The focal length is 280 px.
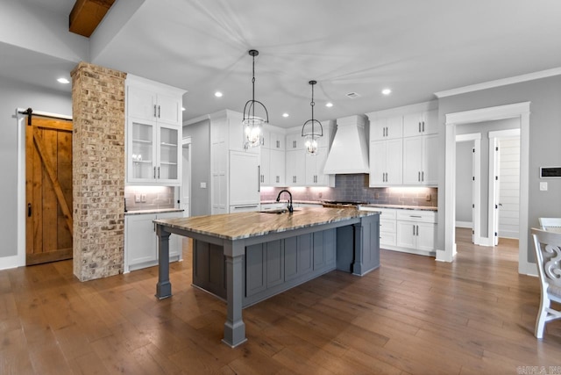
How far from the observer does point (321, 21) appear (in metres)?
2.65

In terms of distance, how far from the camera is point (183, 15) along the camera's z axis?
2.54m

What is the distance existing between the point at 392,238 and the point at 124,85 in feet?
17.2

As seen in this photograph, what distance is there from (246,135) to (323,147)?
12.7 ft

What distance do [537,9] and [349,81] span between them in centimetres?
209

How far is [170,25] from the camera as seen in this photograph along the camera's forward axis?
2.71 meters

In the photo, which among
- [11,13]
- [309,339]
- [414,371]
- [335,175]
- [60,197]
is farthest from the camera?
[335,175]

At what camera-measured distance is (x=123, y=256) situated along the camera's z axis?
12.8 ft

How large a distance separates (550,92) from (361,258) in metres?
3.44

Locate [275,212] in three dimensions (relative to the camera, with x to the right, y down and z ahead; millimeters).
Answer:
(-68, 356, 3857)

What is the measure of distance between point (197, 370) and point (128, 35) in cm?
320

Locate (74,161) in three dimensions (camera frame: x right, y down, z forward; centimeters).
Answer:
(-280, -36, 375)

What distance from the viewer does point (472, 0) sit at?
2340 mm

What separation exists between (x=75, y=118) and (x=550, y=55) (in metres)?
6.08

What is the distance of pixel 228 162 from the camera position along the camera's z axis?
576 cm

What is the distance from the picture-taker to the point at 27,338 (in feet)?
7.40

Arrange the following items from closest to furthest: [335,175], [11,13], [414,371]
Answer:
[414,371] < [11,13] < [335,175]

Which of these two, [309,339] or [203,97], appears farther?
[203,97]

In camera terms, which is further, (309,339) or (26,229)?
(26,229)

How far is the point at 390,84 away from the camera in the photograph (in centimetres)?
426

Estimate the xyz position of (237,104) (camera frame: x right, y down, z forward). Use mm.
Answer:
(-834, -1601, 5293)

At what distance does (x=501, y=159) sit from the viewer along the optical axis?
6.77m

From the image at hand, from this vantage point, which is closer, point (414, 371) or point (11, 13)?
point (414, 371)
